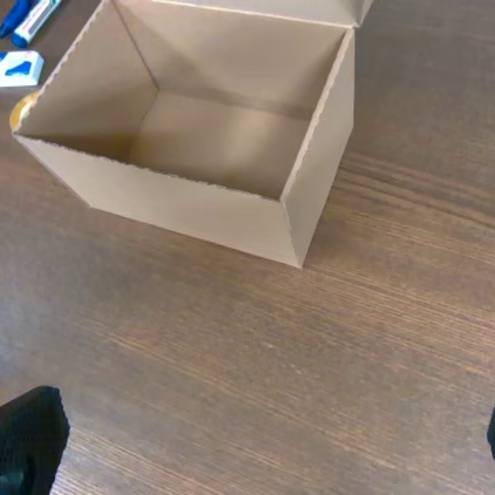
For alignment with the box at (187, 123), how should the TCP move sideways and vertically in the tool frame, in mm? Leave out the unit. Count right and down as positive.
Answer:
(-85, -5)
